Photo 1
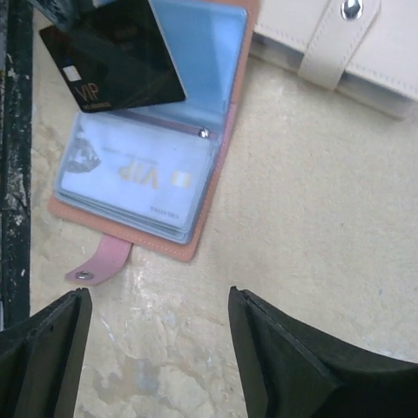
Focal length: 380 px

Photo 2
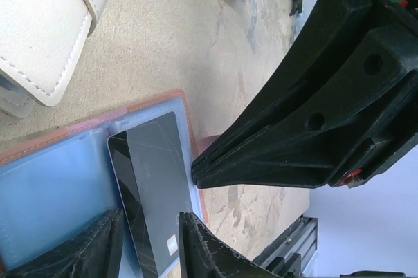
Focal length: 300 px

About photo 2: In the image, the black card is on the left.
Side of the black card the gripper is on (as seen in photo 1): right
